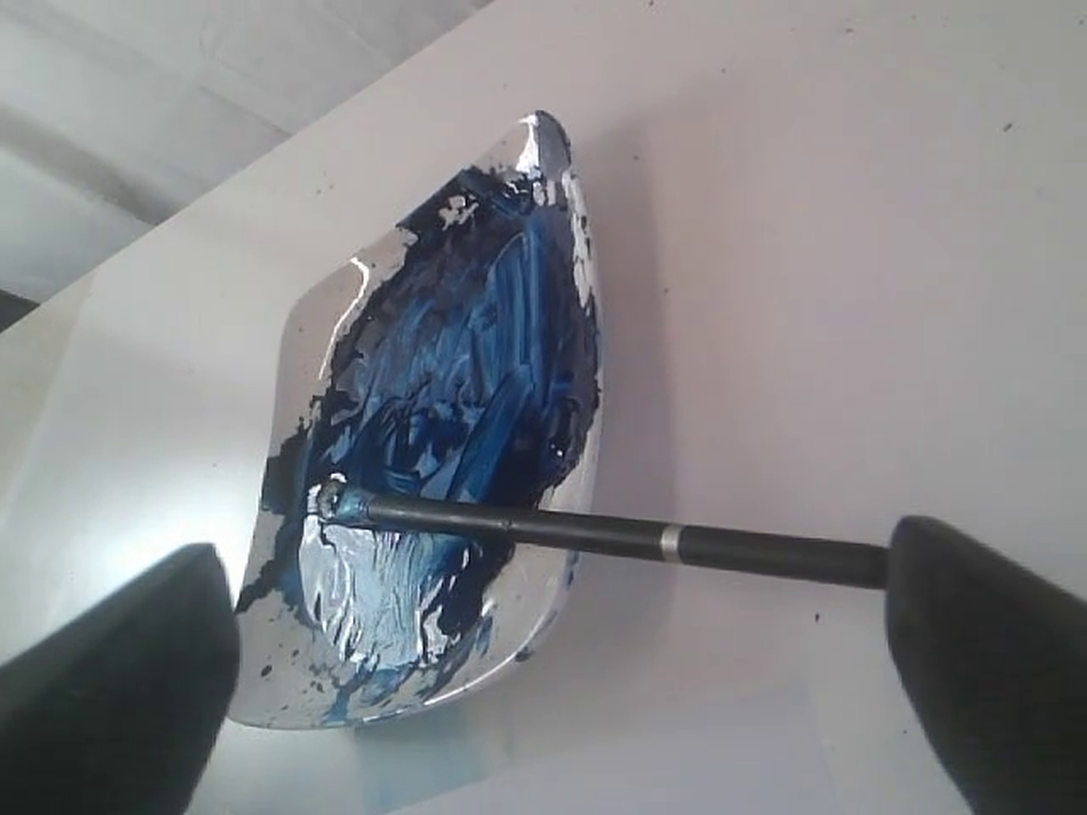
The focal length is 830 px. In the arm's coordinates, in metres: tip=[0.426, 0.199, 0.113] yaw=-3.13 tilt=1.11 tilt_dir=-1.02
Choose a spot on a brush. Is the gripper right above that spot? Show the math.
Brush: pixel (612, 535)
Where the gripper would land: (907, 703)
Error right in the picture ≈ -0.051 m
Error up in the picture ≈ 0.041 m
Picture right, in the arm's axes = (cos(yaw), sin(yaw)) = (cos(-3.13), sin(-3.13)) = (-1.000, -0.012)
Picture up, in the arm's axes = (-sin(yaw), cos(yaw)) = (0.012, -1.000)
Move = error right × picture right + error up × picture up = -0.051 × (-1.000, -0.012) + 0.041 × (0.012, -1.000) = (0.051, -0.040) m
Target = tip + move = (0.426, 0.199) + (0.051, -0.040) = (0.477, 0.159) m
Length of the move = √(0.051² + (-0.040)²) = 0.065 m
Lined up (within 0.02 m)? 0.065 ≥ 0.02, so no
